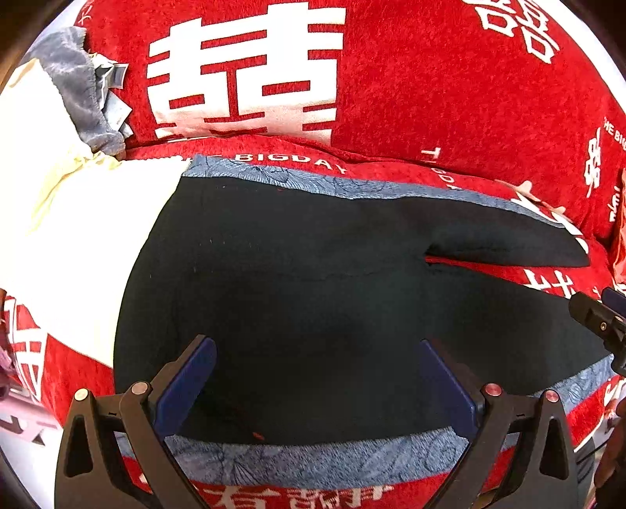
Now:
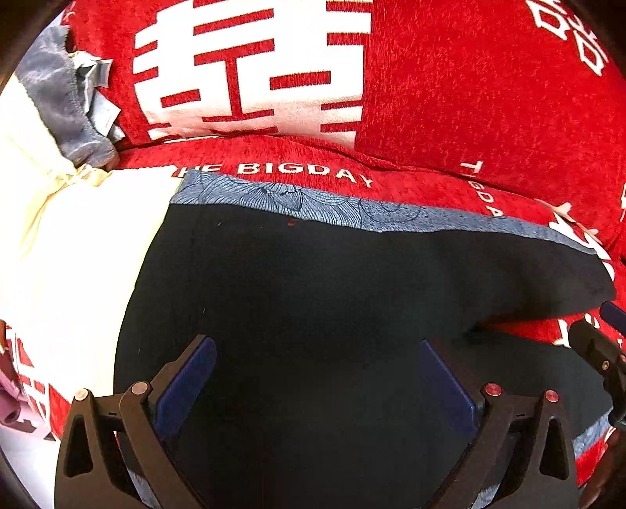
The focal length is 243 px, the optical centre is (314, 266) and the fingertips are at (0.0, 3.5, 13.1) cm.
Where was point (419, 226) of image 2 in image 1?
[384, 194]
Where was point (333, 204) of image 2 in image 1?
[312, 179]
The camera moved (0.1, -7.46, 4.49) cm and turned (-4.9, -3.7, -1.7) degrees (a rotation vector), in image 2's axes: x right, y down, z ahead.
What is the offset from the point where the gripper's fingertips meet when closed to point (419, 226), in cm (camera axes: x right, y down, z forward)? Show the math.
Match in image 1: (384, 194)
Lens distortion: small
Without the rotation = (384, 194) rotated by (4.9, 3.7, 1.7) degrees = (406, 171)
Disparity in y = 171 - 226 = -55 px
Pixels from centre = 171 - 266 = -95 px
Depth = (focal length · move down - pixels from centre · move ahead) / disparity = (243 · (-7.46) - (-95) · 4.49) / (-55) = (-1812.78 - (-426.55)) / (-55) = -1386.23 / (-55) = 25.2 cm
Right of the camera ≈ 11.8 cm
Down from the camera ≈ -4.5 cm
From the fingertips = (right, down, depth) - fingertips = (11.8, -4.5, 25.2) - (0.0, 3.5, 13.1) = (11.8, -8.0, 12.1) cm
Between the fingers? no
